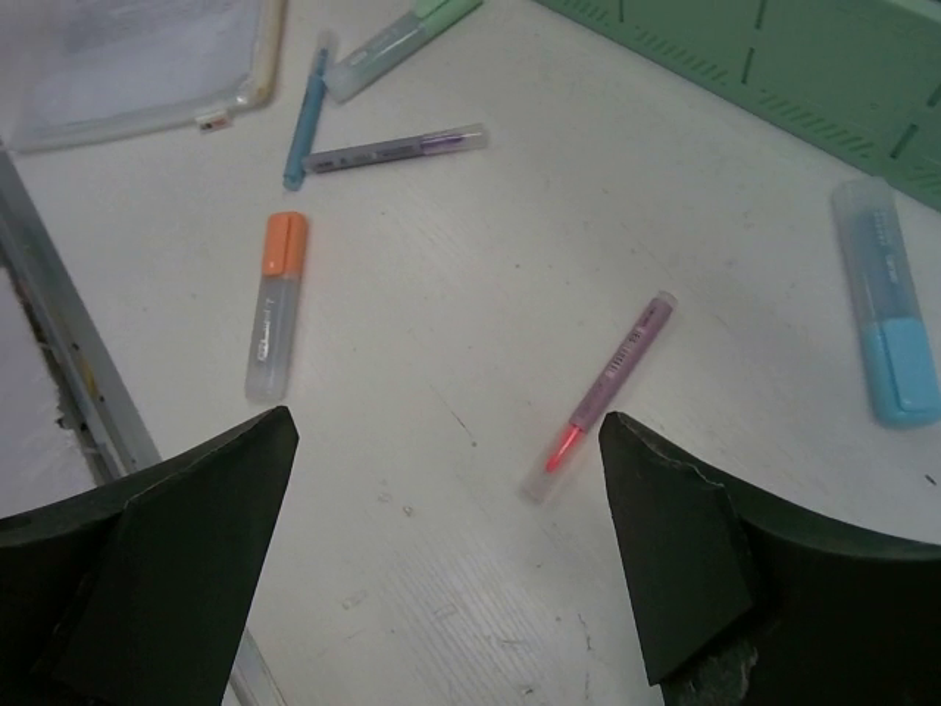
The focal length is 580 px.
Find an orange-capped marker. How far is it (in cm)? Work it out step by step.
Position in the image: (285, 241)
Endpoints: (263, 402), (290, 212)
Size in the image = sqrt((290 - 263)^2 + (402 - 212)^2) = 192 px
Actual size ≈ 11.7 cm
Depth = focal length * actual size / size in the image = 580 * 11.7 / 192 = 35.3 cm
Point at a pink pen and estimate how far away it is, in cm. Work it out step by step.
Position in the image: (652, 322)
Endpoints: (532, 493), (670, 294)
Size in the image = sqrt((670 - 532)^2 + (493 - 294)^2) = 242 px
Actual size ≈ 12.0 cm
Depth = focal length * actual size / size in the image = 580 * 12.0 / 242 = 28.8 cm
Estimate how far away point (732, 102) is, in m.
0.310
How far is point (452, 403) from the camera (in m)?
0.305
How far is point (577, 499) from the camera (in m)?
0.276
